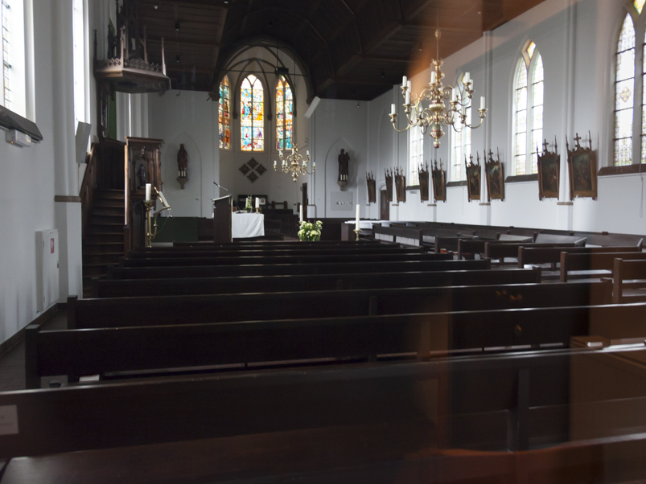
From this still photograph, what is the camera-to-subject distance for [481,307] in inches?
122

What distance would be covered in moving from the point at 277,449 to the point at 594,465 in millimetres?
1031

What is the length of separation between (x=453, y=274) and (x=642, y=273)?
1.79 meters

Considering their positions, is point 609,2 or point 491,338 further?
point 609,2

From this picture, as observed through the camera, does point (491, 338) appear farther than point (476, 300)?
No

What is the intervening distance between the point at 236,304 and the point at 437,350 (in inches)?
43.1

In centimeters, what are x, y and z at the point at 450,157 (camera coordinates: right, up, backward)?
(384, 254, -1490)

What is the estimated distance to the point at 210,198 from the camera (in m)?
19.5

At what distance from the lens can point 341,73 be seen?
1709 cm

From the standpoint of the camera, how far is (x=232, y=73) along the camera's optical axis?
24.9 m

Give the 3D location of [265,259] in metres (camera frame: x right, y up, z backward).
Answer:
(-0.55, -0.16, -4.78)

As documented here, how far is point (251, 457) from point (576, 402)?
1.09 metres

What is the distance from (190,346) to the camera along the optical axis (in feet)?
6.81

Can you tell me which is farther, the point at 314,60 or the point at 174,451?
the point at 314,60

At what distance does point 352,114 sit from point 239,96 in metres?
6.86

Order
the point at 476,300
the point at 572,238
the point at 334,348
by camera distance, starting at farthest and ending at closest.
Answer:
the point at 572,238 → the point at 476,300 → the point at 334,348

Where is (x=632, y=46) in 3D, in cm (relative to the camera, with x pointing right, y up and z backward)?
(540, 342, -853)

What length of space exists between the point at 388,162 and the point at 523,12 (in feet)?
29.2

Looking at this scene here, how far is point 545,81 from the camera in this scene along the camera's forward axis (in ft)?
34.9

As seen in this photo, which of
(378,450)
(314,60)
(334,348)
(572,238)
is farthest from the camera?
(314,60)

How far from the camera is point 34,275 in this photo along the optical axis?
538 cm

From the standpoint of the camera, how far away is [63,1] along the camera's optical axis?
616 cm

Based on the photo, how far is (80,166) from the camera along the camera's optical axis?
8058 millimetres
